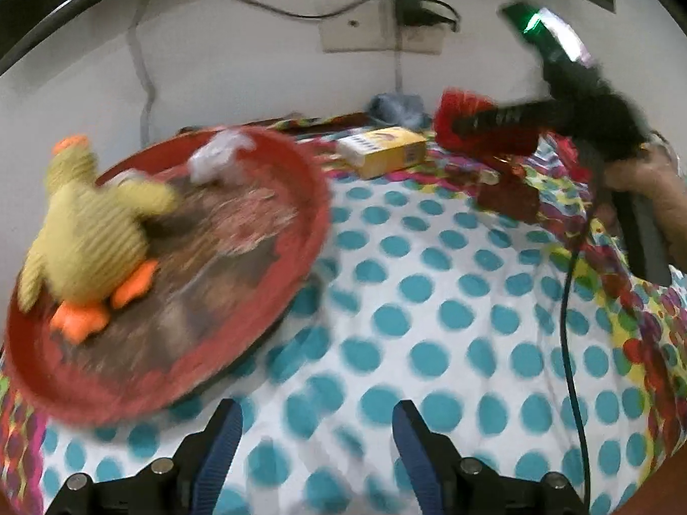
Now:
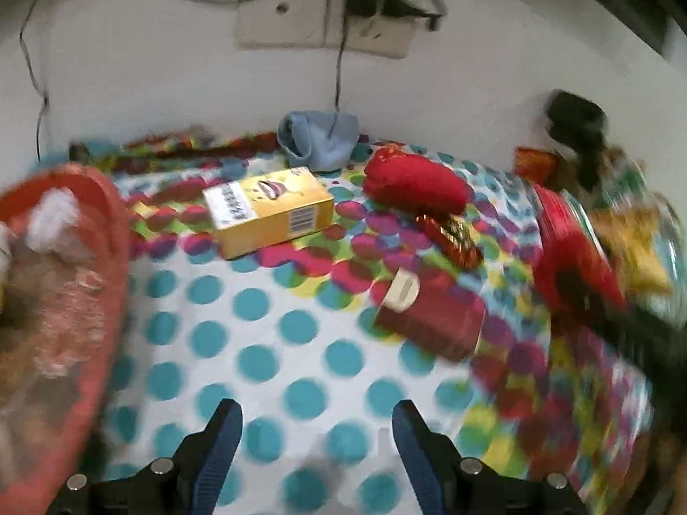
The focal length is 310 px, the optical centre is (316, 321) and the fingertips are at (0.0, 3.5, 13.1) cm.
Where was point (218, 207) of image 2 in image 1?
[354, 145]
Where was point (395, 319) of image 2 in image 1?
[490, 194]
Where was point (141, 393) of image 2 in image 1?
[336, 248]
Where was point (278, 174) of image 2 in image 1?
[384, 130]
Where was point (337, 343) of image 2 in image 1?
[459, 213]
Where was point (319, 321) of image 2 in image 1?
[442, 204]
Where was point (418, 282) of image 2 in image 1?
[497, 174]
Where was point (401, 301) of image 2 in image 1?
[490, 182]
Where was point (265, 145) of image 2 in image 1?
[356, 121]
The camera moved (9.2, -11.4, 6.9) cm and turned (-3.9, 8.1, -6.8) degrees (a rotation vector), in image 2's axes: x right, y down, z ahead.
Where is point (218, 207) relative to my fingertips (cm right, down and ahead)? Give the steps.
Same point in image 1: (354, 145)
Lens distortion: too large to triangulate
Estimated depth ≈ 19.9 cm
Right of the camera ≈ -6.8 cm
Down from the camera ≈ -8.0 cm
From the fingertips = (right, down, depth) - fingertips = (-6.8, -8.0, 19.9) - (0.0, 3.5, 13.1) = (-6.8, -11.5, 6.8) cm
Between the fingers? no
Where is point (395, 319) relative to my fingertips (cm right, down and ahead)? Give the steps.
Same point in image 1: (490, 194)
Lens distortion: too large to triangulate
Estimated depth ≈ 17.8 cm
Right of the camera ≈ 4.7 cm
Down from the camera ≈ -0.1 cm
From the fingertips = (right, down, depth) - fingertips = (4.7, -0.1, 17.8) - (0.0, 3.5, 13.1) = (4.7, -3.6, 4.7) cm
Between the fingers? no
